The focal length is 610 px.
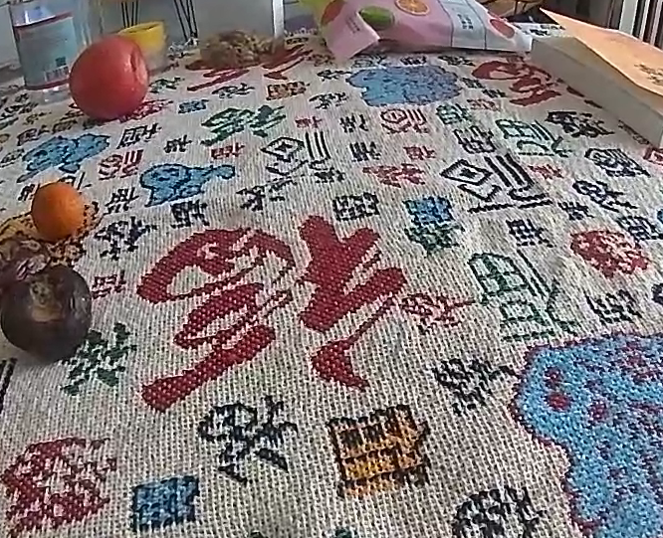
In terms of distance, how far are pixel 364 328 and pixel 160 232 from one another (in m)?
0.14

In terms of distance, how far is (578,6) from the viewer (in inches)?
89.20

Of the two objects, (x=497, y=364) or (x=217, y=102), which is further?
(x=217, y=102)

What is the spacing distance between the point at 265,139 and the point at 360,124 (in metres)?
0.07

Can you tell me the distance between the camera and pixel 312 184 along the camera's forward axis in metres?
0.34

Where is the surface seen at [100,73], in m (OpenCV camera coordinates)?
(-0.181, -0.157, 0.437)

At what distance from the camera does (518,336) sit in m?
0.23

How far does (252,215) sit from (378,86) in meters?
0.21

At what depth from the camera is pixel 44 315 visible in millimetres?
239

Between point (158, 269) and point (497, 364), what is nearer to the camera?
point (497, 364)

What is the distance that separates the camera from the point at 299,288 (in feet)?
0.89

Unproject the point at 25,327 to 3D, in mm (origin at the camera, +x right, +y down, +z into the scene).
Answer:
(-129, 19, 235)

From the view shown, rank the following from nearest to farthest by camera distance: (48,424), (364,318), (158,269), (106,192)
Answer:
(48,424) → (364,318) → (158,269) → (106,192)

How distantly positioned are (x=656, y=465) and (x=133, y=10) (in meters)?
2.82

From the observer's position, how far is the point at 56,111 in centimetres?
51.2

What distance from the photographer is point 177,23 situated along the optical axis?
2587mm

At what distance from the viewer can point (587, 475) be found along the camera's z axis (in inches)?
7.13

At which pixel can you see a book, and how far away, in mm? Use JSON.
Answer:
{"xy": [658, 87], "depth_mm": 398}
